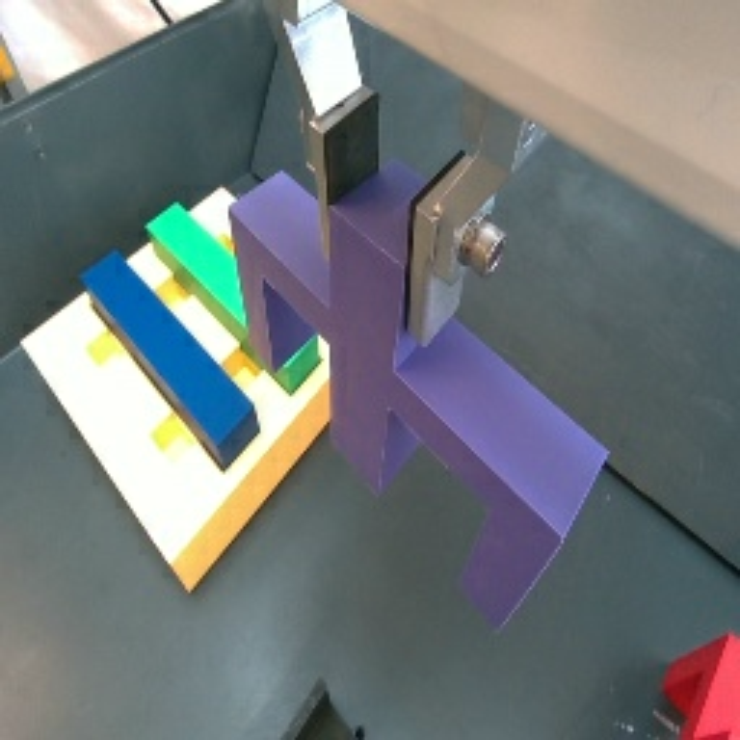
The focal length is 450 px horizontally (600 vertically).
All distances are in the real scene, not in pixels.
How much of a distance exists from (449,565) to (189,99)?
47.6cm

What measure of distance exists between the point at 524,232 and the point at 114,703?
45.0cm

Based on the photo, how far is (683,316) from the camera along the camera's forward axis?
37.2 centimetres

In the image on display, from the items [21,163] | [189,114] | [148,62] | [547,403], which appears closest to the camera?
[547,403]

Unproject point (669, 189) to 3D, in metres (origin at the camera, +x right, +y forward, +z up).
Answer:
(0.044, 0.064, 0.019)

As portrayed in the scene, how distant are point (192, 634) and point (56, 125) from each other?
38.4 cm

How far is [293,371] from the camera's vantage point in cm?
36.9

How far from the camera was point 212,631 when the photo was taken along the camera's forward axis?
344 millimetres

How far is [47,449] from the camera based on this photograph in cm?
41.3

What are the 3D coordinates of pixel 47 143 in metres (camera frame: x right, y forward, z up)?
(-0.307, 0.437, 0.166)

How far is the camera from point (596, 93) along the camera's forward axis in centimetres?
6.5

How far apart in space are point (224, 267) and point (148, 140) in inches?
7.59

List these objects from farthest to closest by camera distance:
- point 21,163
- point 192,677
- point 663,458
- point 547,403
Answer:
1. point 21,163
2. point 663,458
3. point 192,677
4. point 547,403

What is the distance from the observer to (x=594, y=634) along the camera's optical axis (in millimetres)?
349

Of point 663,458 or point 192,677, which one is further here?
point 663,458

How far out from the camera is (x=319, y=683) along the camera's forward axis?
285mm

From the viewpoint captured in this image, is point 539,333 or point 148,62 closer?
point 539,333

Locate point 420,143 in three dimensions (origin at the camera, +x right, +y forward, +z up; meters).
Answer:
(0.063, 0.483, 0.182)

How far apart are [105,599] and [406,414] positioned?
1.041 ft

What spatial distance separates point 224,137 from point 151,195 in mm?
107

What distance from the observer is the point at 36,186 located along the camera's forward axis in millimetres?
440

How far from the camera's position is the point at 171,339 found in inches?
14.62

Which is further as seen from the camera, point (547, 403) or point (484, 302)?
point (484, 302)
